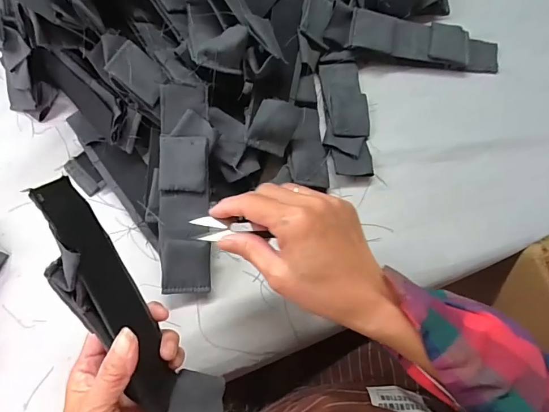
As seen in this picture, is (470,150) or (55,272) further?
(470,150)

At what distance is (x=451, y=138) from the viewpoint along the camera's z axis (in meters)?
0.459

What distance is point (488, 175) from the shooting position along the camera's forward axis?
0.448 metres

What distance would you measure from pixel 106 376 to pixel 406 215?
0.318m

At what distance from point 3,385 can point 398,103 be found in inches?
19.68

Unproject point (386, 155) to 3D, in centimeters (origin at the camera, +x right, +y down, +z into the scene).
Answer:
(12.8, -5.8, 45.0)

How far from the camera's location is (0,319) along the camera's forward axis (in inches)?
15.03

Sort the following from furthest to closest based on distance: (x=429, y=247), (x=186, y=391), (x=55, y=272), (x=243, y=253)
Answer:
(x=429, y=247), (x=186, y=391), (x=243, y=253), (x=55, y=272)

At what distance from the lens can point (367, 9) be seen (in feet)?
1.507

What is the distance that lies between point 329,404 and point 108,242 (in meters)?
0.237

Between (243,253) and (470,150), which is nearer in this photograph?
(243,253)

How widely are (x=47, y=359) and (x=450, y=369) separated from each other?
354mm

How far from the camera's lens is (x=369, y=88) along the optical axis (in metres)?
0.474

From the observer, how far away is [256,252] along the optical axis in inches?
11.23

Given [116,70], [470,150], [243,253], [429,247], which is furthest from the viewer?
[470,150]

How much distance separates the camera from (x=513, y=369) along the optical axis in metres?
0.255

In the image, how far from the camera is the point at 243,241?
0.290 m

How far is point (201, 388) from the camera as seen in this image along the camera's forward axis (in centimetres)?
32.5

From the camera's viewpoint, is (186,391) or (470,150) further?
(470,150)

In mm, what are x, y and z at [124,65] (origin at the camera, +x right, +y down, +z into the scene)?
(-138, -129, 365)

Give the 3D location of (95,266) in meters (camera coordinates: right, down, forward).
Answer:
(-0.121, 0.041, 0.268)

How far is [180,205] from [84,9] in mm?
189

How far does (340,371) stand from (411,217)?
0.620 ft
